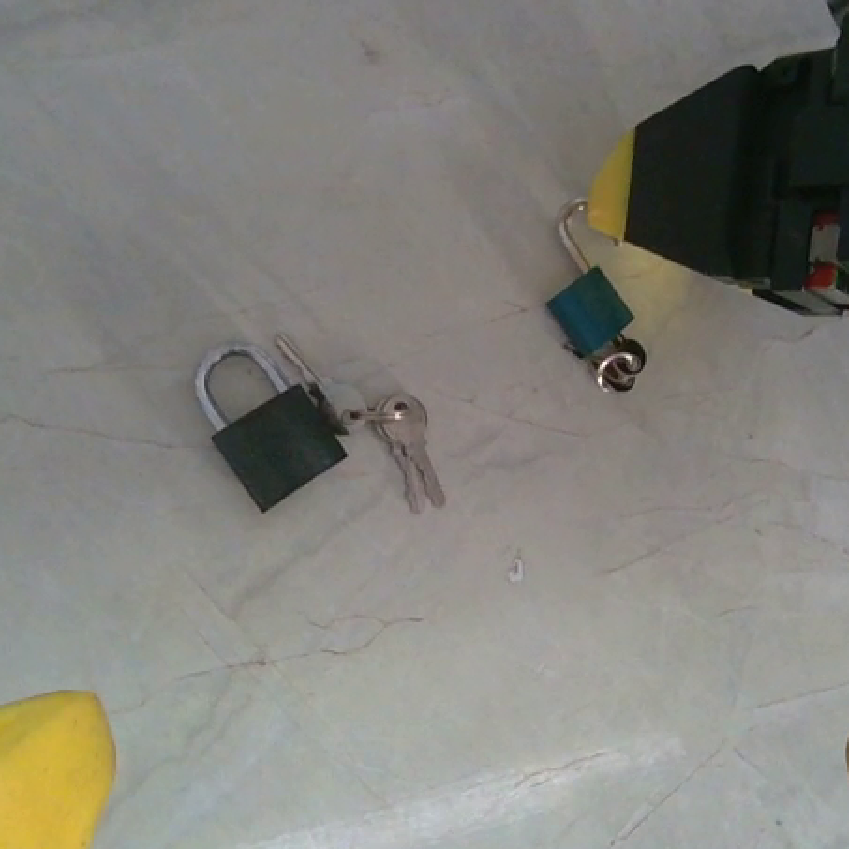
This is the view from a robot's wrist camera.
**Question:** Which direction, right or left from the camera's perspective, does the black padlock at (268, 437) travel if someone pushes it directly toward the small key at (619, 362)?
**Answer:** right

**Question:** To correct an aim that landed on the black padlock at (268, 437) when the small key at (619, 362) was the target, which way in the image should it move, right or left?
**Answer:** right

